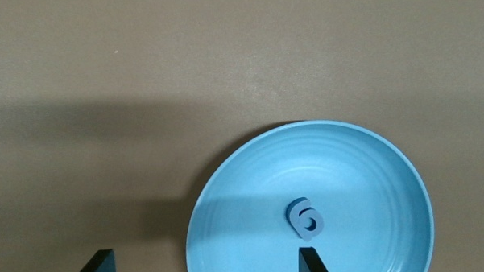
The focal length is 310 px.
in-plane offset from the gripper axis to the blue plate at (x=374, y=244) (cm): right by 13.7, then down by 4.2
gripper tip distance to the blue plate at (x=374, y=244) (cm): 17.3
